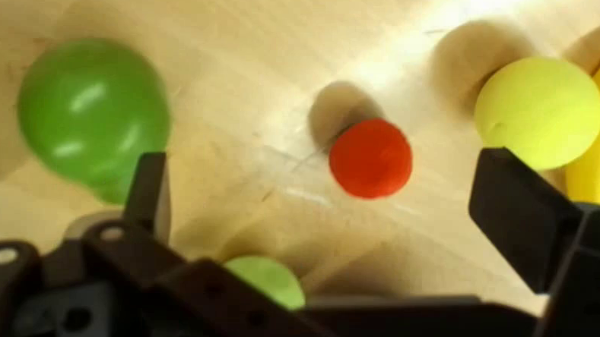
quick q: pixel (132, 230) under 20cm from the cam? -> yes
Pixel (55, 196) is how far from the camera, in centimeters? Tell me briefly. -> Pixel (55, 196) is at a depth of 28.6cm.
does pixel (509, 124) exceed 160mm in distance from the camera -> yes
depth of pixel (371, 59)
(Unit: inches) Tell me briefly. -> Pixel (371, 59) is at a depth of 11.3in.
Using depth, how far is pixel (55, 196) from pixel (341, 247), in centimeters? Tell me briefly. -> The actual distance between pixel (55, 196) and pixel (341, 247) is close to 17.7cm.
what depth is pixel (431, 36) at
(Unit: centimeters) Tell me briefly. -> The depth of pixel (431, 36) is 28.8cm.
